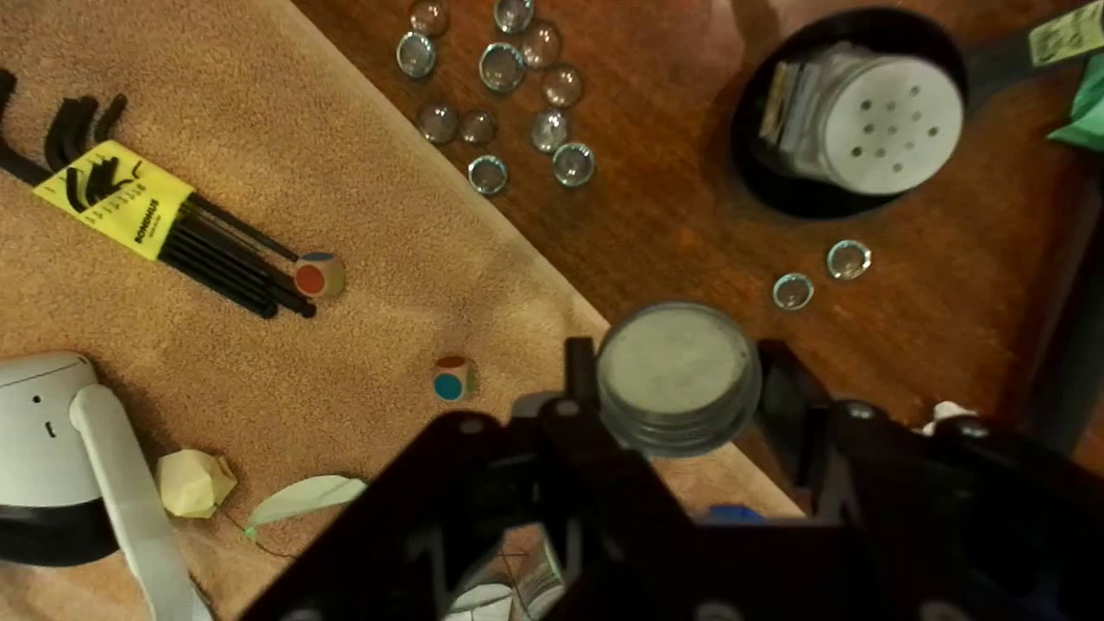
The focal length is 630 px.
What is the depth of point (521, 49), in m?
0.297
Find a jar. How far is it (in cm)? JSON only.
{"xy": [893, 126], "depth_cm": 19.4}
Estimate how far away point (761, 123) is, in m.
0.273
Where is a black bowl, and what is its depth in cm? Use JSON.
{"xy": [749, 160], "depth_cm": 27.3}
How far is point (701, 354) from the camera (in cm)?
17.2
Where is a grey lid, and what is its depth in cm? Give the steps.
Position in the image: (672, 358)
Opposite edges: (678, 302), (678, 457)
Span in pixels = 457 - 302 = 155 px
Real span ≈ 4.5 cm
Depth = focal length × real span / span in pixels = 630 × 4.5 / 155 = 18.3 cm
